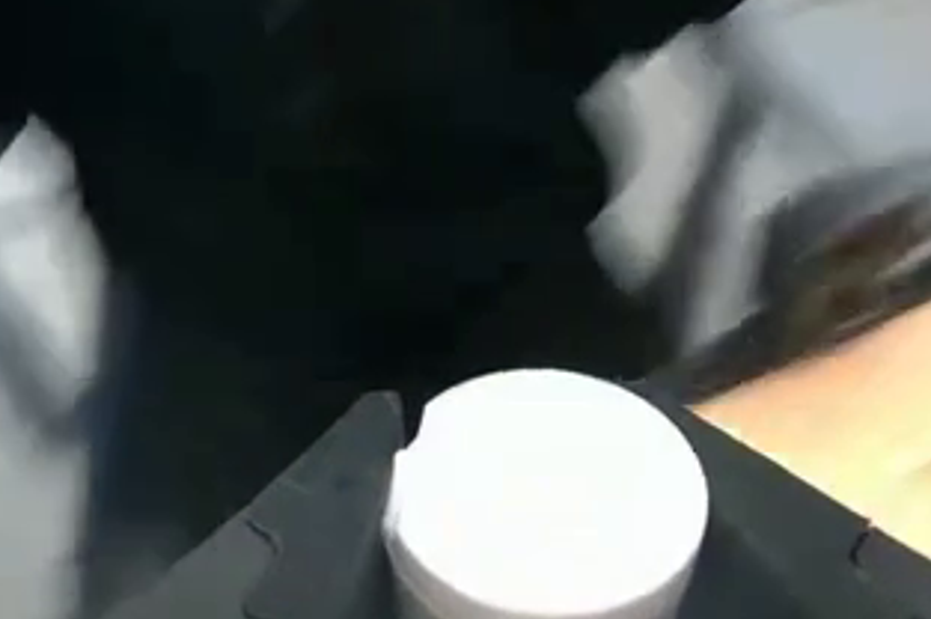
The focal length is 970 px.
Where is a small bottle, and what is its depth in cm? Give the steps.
Location: (539, 566)
Opposite edges: (385, 514), (678, 604)
Size in the image = sqrt((678 - 385)**2 + (604 - 514)**2) = 307 px
Physical size ~ 2.3 cm
Depth = focal length * physical size / size in the image = 970 * 2.3 / 307 = 7.3 cm
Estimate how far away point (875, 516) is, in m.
0.290
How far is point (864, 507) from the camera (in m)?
0.293
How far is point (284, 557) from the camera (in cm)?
6.8
